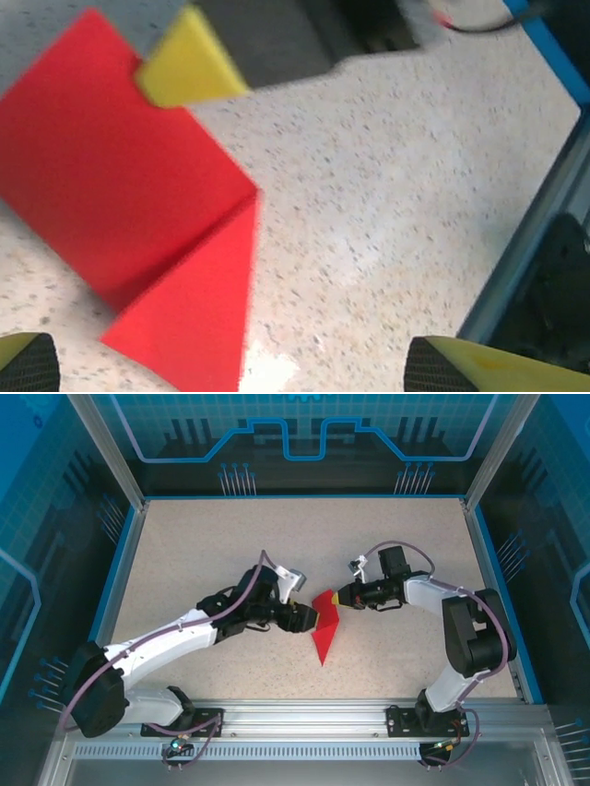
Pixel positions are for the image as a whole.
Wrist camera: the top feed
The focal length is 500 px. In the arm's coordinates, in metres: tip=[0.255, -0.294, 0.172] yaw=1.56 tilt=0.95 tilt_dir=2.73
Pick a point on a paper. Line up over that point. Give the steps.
Paper: pixel (110, 178)
Spot straight below the gripper: (63, 365)
Error right in the image ≈ -0.003 m
Error up in the image ≈ 0.069 m
Image right, in the arm's axes = (cos(yaw), sin(yaw)) = (cos(1.56), sin(1.56)) = (0.011, 1.000)
Image up, in the arm's axes = (-sin(yaw), cos(yaw)) = (-1.000, 0.011)
Move = error right × image right + error up × image up = -0.003 × (0.011, 1.000) + 0.069 × (-1.000, 0.011) = (-0.069, -0.002) m
Target = tip + move = (0.255, -0.294) + (-0.069, -0.002) = (0.186, -0.296) m
Distance to move = √((-0.069)² + (-0.002)²) = 0.069 m
Lined up before moving (within 0.02 m)? 0.069 ≥ 0.02, so no
